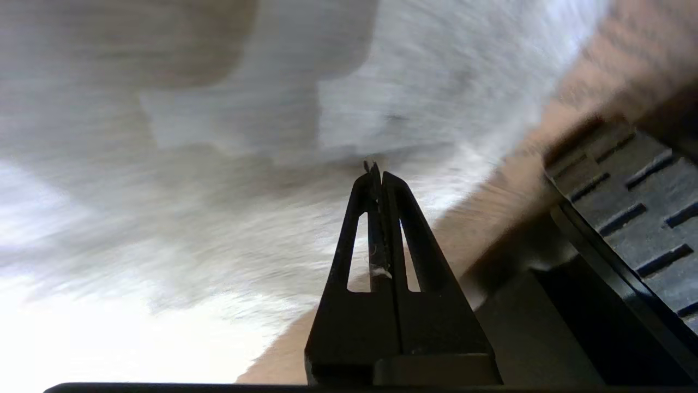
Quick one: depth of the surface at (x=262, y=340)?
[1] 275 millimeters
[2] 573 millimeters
1
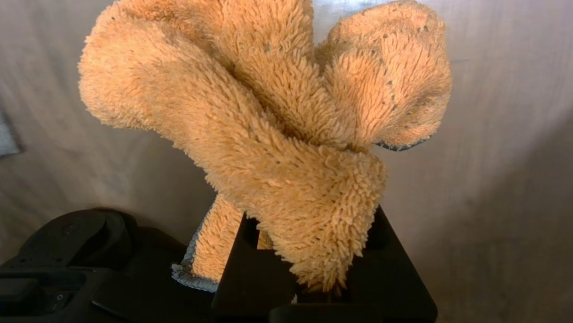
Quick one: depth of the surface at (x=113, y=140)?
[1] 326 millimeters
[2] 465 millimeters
2
